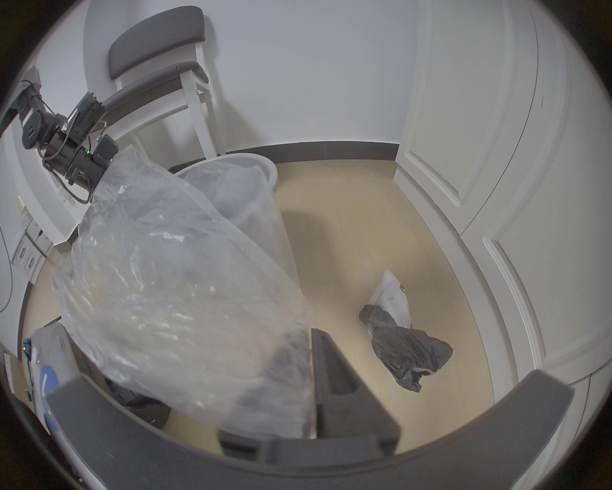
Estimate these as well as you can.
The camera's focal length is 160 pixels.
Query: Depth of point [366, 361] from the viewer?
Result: Depth: 25.1 centimeters.
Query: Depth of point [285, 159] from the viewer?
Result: Depth: 73.6 centimeters.
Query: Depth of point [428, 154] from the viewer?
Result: Depth: 37.6 centimeters.
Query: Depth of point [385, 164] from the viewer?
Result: Depth: 73.7 centimeters.
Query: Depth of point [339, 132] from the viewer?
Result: Depth: 65.5 centimeters.
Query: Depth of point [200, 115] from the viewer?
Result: Depth: 25.8 centimeters.
